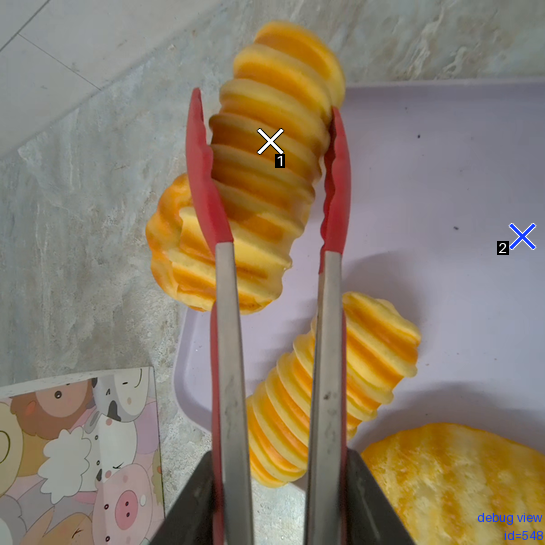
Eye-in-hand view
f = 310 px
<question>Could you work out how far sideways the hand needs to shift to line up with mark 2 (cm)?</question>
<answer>14.1 cm to the right</answer>
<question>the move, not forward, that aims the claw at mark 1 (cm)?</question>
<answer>0.2 cm to the left, 8.4 cm up</answer>
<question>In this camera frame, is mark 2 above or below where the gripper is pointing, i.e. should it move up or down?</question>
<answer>up</answer>
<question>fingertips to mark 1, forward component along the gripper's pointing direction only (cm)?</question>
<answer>6.9 cm</answer>
